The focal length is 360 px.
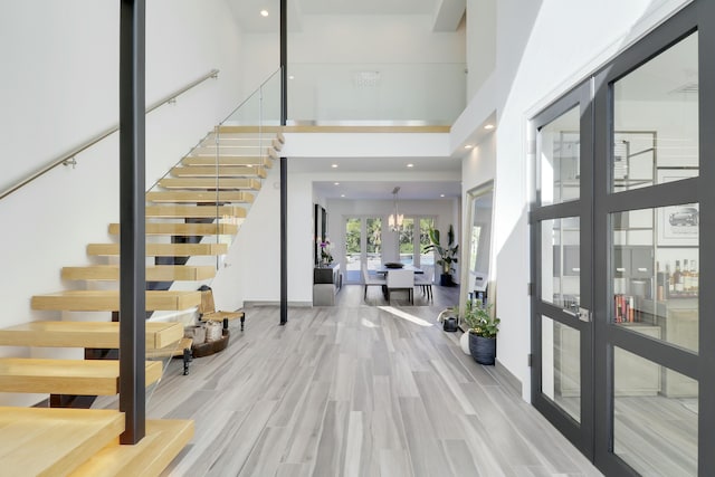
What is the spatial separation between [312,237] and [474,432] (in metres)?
5.48

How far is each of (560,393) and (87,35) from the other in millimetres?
5090

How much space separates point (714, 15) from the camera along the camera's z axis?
147 cm

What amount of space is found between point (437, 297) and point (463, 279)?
3.10 meters

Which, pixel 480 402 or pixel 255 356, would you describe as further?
pixel 255 356

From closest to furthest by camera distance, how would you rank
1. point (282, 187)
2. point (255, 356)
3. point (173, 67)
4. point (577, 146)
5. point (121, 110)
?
point (121, 110), point (577, 146), point (255, 356), point (173, 67), point (282, 187)

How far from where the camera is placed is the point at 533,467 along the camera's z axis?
2.18m

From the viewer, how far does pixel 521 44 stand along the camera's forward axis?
3.24 meters

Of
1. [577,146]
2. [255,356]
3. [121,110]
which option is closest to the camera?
[121,110]

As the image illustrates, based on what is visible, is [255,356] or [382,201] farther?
[382,201]

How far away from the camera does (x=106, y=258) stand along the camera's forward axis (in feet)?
11.8

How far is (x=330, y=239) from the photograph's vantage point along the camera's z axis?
12.1 metres

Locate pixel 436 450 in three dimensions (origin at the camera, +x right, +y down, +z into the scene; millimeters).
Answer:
(508, 1370, 2354)

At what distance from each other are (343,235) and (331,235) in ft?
1.38

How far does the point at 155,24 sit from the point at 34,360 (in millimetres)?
4211

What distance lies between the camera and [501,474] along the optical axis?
2119 millimetres

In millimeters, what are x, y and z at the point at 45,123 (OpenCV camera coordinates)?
(-2508, -924, 2930)

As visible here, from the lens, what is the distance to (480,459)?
7.42 feet

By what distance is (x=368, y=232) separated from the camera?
12.4m

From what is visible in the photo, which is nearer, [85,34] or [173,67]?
[85,34]

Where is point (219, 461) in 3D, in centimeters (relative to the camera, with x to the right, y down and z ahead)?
(-84, 137, 223)

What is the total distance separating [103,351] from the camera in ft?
8.66

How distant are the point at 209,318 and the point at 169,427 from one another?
2.68 meters
